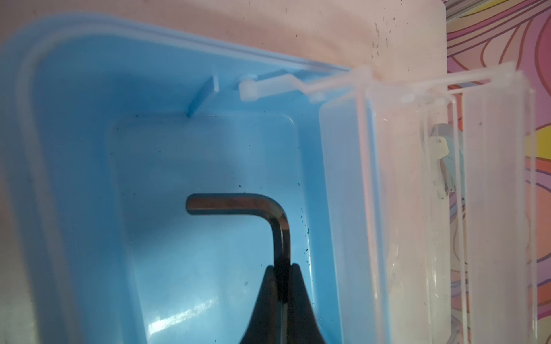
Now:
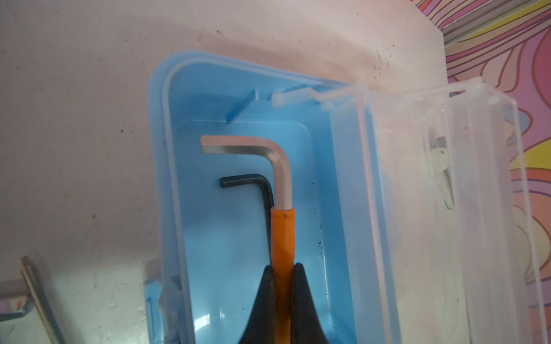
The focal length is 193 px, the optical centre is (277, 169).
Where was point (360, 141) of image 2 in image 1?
[359, 153]
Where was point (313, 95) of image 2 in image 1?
[296, 85]
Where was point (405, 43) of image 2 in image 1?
[406, 16]
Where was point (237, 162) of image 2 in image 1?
[204, 166]
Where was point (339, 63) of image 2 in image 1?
[332, 39]
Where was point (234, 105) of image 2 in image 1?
[192, 95]
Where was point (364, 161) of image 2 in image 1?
[363, 181]
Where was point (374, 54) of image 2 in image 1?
[373, 28]
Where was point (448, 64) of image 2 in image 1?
[448, 42]
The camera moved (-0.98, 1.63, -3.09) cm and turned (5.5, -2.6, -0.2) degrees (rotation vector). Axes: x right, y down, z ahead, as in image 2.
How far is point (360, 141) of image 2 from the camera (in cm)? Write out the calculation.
Same point in image 1: (359, 153)
Lens distortion: small
With the camera's turn undone = (359, 153) rotated by (-5.5, 2.6, 0.2) degrees = (369, 172)
Parallax in y = 172 - 141 = 31 px
Pixels from centre = 172 - 169 = 3 px
Depth = (focal length × move down - pixels from centre × move ahead) / parallax = (193 × 1.63 - 3 × (-3.09)) / 31 = (314.59 - (-9.27)) / 31 = 323.86 / 31 = 10.4 cm
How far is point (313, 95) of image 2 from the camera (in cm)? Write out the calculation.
Same point in image 1: (296, 85)
Lens distortion: small, but non-square pixels can throw off triangulation
Depth ≈ 12.2 cm
